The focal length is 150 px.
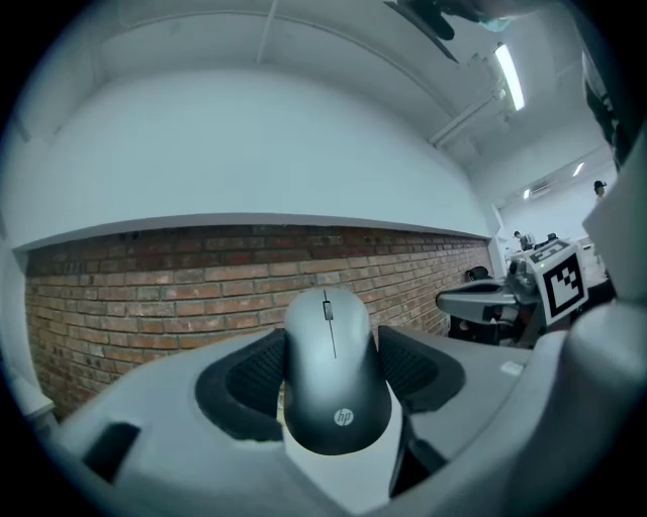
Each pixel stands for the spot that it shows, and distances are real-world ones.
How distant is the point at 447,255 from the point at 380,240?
2.855 feet

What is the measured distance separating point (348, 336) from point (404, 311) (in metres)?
0.888

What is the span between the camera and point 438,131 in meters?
1.472

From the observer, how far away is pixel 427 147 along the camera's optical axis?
1448 mm

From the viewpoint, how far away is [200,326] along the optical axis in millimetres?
411

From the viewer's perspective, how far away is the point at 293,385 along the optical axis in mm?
71

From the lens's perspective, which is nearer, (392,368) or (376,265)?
(392,368)

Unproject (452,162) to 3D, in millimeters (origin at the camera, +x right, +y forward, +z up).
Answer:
(2158, 1953, 1645)

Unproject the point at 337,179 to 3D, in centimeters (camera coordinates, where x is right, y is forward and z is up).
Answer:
(4.1, 63.7, 34.6)

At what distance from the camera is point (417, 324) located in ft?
2.708

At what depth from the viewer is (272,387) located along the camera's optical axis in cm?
6.8

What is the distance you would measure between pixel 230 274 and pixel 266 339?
0.533 m

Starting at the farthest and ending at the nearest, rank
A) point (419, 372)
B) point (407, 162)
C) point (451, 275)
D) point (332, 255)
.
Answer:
point (451, 275)
point (407, 162)
point (332, 255)
point (419, 372)

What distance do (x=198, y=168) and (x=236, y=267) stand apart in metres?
0.388

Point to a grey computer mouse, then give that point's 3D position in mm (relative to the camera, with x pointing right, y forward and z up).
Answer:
(334, 375), at (3, 69, -63)

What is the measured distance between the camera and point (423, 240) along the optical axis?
104.8cm

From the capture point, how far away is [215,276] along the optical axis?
1.560 ft

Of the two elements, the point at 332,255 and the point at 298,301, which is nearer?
the point at 298,301
